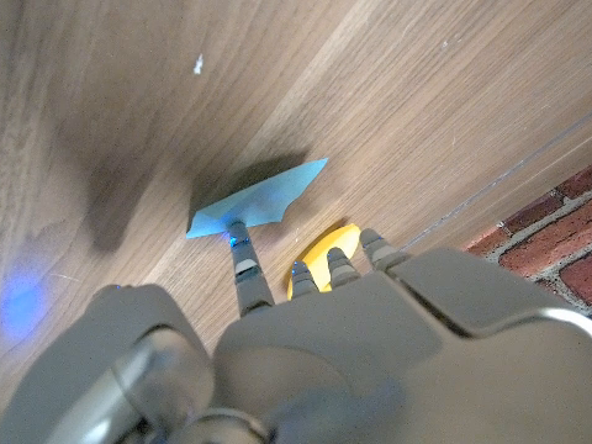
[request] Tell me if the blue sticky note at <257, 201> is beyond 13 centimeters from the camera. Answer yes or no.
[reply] Yes
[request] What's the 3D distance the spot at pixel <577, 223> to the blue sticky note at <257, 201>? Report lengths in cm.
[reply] Around 60 centimeters.
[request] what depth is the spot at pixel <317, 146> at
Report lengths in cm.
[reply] The depth is 18 centimeters.
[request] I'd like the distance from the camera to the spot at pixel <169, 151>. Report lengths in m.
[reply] Its depth is about 0.13 meters.
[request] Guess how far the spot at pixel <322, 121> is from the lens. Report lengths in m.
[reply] I'd estimate 0.17 meters.
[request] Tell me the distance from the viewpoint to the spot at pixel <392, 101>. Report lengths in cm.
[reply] Close to 18 centimeters.
